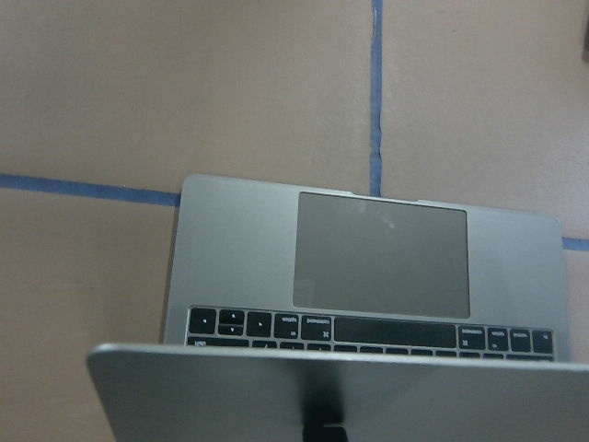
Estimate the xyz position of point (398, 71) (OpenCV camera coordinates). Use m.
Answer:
(0.090, -0.132, 0.372)

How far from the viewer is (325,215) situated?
12.69 inches

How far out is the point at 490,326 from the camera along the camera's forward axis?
326mm

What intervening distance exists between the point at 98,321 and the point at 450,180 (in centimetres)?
28.8

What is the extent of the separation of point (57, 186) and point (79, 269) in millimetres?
61

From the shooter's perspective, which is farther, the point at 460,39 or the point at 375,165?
the point at 460,39

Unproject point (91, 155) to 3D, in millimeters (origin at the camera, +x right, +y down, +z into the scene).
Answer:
(-147, -49, 309)

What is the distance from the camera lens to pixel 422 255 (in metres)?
0.329

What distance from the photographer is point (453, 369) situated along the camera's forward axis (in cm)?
13.5

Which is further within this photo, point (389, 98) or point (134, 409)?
point (389, 98)

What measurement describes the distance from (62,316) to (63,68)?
0.598 feet

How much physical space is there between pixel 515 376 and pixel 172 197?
24.7 centimetres

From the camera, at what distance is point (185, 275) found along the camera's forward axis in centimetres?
29.4

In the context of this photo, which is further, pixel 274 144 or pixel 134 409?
pixel 274 144

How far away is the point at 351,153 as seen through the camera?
0.346 m

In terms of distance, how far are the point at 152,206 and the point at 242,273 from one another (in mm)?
82

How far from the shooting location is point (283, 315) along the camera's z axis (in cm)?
30.0

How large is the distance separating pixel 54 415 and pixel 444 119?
365 mm

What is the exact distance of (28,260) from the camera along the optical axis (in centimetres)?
28.6

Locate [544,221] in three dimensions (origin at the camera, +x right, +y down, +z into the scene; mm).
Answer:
(206, -2, 354)

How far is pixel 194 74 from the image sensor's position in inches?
13.29

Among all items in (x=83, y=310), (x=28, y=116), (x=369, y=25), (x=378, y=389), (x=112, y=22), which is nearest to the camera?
(x=378, y=389)

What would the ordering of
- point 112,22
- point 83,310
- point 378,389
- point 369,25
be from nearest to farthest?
point 378,389 < point 83,310 < point 112,22 < point 369,25
